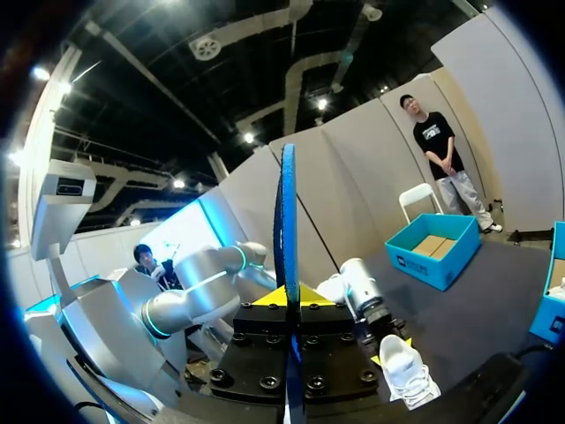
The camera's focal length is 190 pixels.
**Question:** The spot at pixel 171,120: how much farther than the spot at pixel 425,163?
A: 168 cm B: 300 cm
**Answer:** A

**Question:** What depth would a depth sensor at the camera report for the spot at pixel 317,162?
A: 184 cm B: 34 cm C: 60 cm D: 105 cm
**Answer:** A

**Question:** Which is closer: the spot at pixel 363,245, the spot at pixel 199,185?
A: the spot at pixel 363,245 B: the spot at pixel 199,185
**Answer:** A

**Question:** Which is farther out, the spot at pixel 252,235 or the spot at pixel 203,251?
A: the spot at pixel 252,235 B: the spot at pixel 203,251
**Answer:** A

